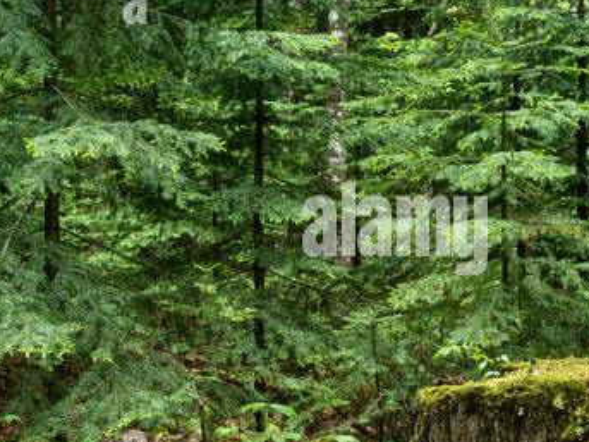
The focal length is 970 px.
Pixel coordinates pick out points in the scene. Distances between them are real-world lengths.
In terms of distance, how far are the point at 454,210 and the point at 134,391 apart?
3.31m

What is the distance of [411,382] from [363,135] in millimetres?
2356

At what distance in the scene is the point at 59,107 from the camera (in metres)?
7.87

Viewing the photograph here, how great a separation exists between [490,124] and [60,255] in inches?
153

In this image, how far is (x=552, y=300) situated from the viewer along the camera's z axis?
844 cm

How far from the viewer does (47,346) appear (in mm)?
6587

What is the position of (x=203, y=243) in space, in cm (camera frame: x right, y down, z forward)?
(-82, 23, 933)

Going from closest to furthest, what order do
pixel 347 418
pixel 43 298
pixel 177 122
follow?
pixel 43 298 < pixel 177 122 < pixel 347 418

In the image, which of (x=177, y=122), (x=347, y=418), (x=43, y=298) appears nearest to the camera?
(x=43, y=298)

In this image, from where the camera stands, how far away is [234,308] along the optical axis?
28.2 ft

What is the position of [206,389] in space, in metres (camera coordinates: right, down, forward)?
(-0.71, 1.43, 8.20)

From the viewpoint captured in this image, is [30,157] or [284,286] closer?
[30,157]

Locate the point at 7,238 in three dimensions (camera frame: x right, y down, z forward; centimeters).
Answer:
(-218, 16, 780)

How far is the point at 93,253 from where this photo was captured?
31.1 ft

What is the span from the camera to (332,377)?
993cm

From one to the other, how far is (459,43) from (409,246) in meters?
2.36

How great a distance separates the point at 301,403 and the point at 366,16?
3.90 meters

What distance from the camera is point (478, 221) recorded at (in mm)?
8194

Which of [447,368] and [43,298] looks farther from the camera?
[447,368]

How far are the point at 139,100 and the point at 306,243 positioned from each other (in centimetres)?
190

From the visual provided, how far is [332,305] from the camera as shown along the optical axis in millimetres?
9755

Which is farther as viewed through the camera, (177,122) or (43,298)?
(177,122)

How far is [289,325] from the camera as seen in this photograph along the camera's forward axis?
868cm
